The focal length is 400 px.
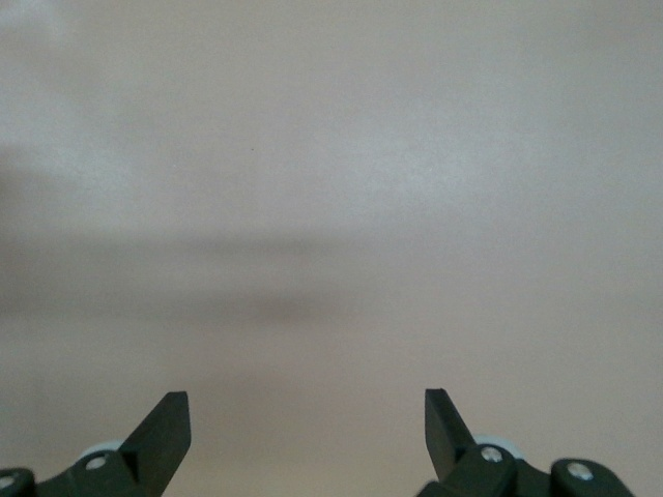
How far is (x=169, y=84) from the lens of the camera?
1.807ft

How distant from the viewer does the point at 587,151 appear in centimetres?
54.2

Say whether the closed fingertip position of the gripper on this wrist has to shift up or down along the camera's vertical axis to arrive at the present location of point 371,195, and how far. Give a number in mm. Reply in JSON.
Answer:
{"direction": "up", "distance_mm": 137}

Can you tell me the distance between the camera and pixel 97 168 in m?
0.568

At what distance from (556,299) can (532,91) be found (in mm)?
292

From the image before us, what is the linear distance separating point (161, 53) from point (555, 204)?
58.3 cm

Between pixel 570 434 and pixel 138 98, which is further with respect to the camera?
pixel 570 434

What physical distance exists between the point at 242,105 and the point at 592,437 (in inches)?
27.79

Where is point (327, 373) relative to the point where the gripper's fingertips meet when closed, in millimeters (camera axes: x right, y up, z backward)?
(1, -124, -434)

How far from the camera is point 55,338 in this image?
23.66 inches

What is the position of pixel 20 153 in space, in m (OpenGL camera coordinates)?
(-0.449, 0.138, -0.568)

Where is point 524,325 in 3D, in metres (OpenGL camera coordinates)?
(0.277, -0.110, -0.580)

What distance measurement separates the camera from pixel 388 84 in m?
0.541

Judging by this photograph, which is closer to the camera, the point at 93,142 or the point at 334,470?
the point at 93,142

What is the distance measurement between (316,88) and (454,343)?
412 mm

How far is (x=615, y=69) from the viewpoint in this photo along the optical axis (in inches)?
20.68

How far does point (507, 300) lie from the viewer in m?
0.576

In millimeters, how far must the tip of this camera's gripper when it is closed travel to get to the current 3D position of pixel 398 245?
424

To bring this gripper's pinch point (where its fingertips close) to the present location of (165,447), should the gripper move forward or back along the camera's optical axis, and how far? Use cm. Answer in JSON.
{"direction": "back", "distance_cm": 3.6}

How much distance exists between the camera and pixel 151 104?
0.555m

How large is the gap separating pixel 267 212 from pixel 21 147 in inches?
14.36

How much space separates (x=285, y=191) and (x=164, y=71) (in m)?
0.233

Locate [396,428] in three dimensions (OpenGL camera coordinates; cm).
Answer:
(9.4, -27.1, -60.7)

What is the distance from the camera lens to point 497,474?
3.79 inches

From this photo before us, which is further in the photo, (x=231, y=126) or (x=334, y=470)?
(x=334, y=470)
